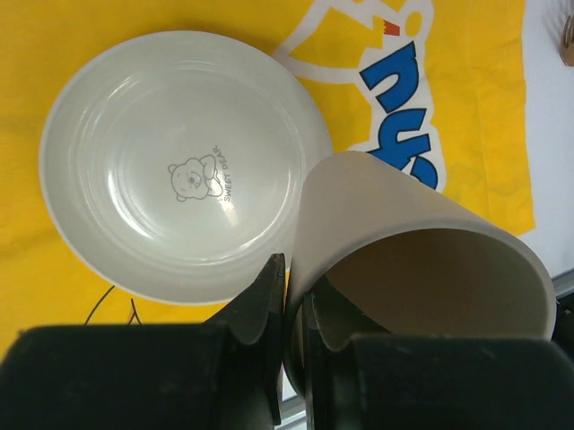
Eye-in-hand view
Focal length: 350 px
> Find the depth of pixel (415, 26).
25.9 cm
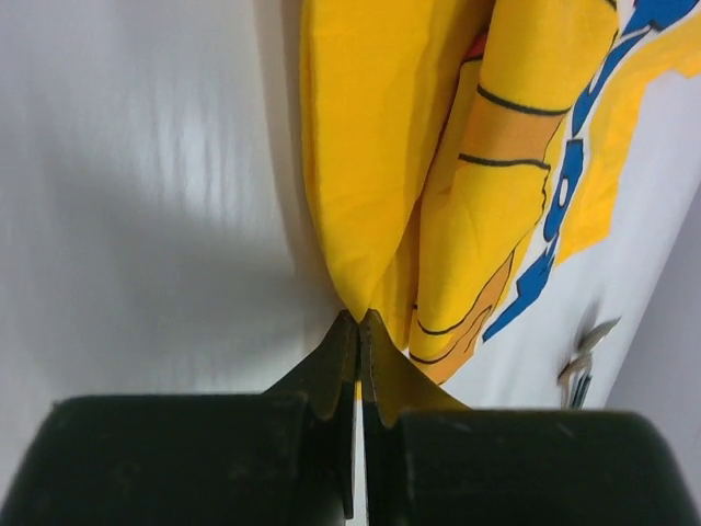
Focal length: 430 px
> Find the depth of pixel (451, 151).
13.4 cm
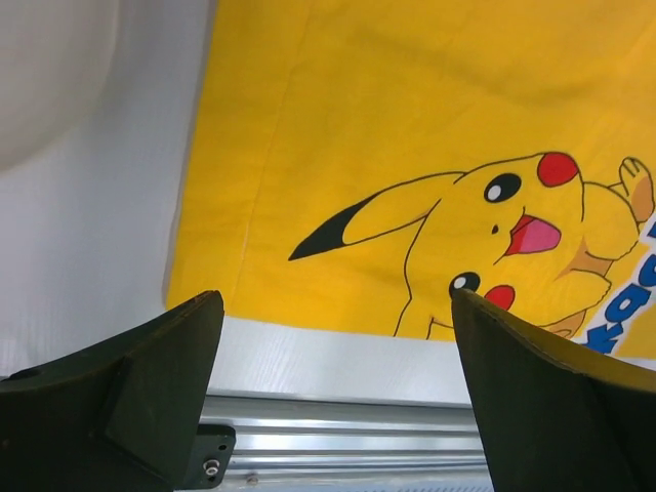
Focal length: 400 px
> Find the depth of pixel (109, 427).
7.7 cm
